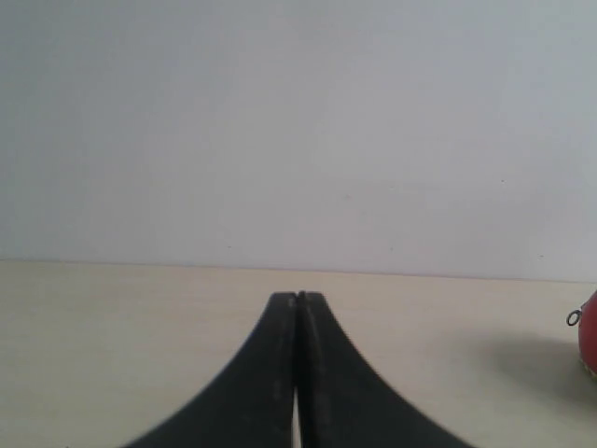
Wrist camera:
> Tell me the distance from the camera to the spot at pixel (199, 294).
Roughly 61.4 cm from the viewpoint.
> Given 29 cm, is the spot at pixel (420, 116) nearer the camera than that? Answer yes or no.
no
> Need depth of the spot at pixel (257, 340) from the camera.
9.0 cm or so.
